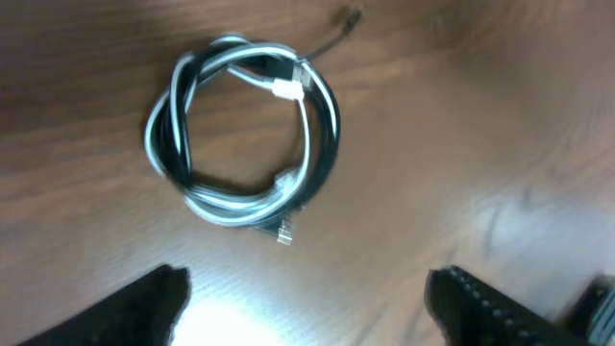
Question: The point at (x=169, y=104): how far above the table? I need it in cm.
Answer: 1.6 cm.

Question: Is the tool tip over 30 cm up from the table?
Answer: No.

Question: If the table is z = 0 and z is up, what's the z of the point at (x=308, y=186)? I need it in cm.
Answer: 2.0 cm.

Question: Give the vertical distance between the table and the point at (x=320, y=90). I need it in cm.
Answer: 2.2 cm.

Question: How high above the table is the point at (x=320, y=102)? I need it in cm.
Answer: 1.8 cm.

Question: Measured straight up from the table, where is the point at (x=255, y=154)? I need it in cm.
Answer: 0.0 cm.

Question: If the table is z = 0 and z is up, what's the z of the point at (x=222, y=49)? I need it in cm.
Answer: 1.8 cm.

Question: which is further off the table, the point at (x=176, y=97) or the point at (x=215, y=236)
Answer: The point at (x=176, y=97).

